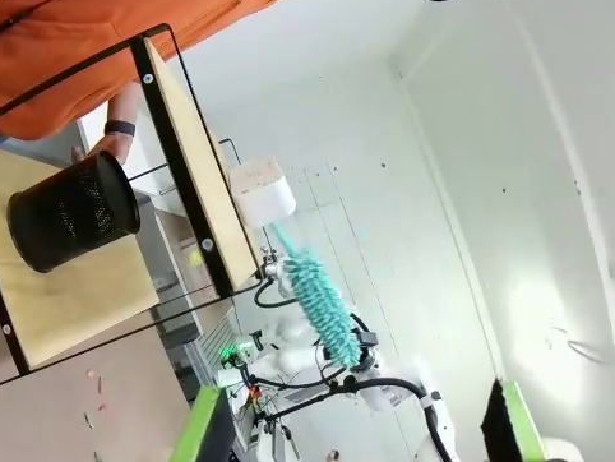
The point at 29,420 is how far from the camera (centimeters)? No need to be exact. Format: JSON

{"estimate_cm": 47}

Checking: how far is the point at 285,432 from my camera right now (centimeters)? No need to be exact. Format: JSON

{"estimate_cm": 293}

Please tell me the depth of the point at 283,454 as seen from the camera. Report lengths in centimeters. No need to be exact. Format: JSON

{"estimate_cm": 261}

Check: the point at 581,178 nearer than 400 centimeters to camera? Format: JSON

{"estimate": true}

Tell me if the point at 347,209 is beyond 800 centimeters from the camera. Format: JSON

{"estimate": false}

